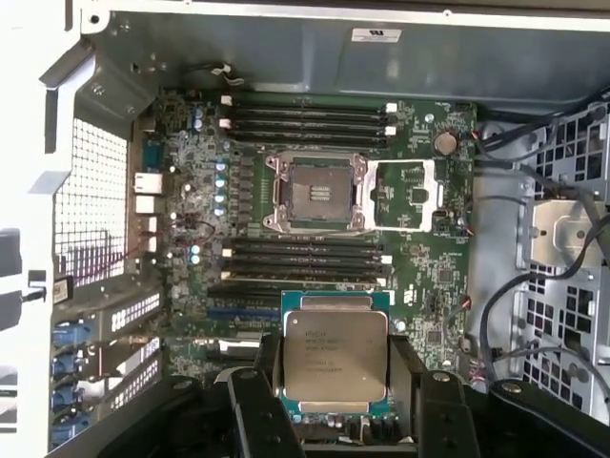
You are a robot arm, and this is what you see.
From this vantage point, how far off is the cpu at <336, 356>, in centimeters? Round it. Maybe 16 centimetres.
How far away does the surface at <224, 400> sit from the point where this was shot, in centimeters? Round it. The camera is 11 centimetres from the surface at <224, 400>.
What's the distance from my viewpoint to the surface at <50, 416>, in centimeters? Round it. Around 21 centimetres.
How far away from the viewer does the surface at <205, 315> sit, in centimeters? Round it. I'd estimate 35 centimetres.
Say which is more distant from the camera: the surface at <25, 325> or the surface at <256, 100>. Probably the surface at <256, 100>.
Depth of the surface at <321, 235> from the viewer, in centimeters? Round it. Depth: 35 centimetres.
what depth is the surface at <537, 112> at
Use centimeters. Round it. It's about 37 centimetres away.
